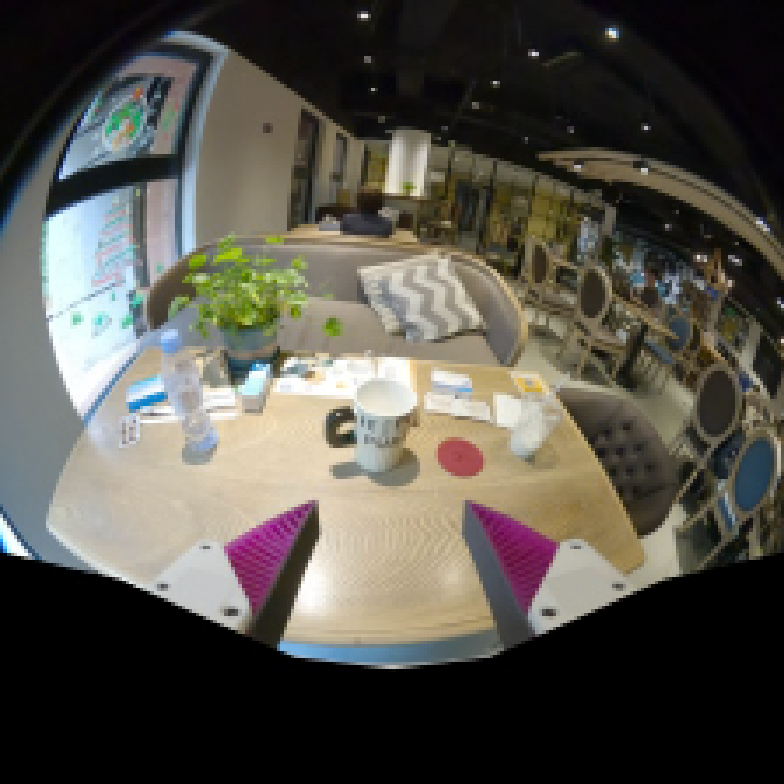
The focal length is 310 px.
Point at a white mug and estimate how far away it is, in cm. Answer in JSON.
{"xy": [383, 428], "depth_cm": 41.4}
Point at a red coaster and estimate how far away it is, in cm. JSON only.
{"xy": [460, 456], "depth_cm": 53.6}
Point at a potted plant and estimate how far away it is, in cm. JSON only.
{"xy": [246, 299], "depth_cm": 52.3}
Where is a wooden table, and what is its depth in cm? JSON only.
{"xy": [351, 509], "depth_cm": 42.3}
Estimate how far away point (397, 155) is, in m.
3.987
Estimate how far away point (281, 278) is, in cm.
54.1
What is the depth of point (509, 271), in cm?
568.0
